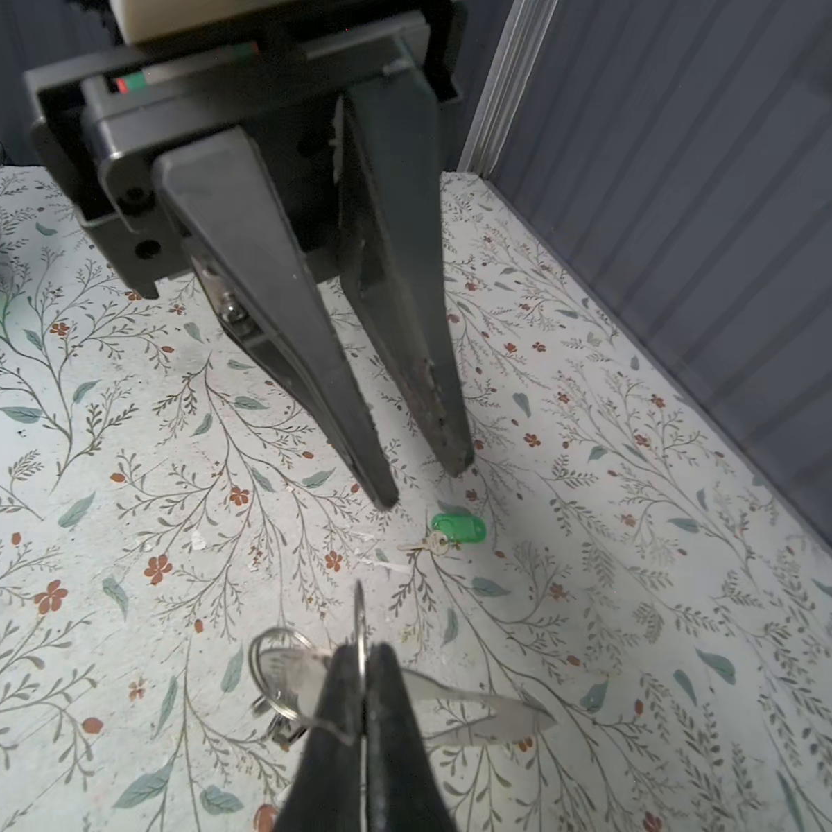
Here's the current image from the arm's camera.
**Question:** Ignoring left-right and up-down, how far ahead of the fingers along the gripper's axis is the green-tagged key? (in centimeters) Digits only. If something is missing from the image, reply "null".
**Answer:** 23.5

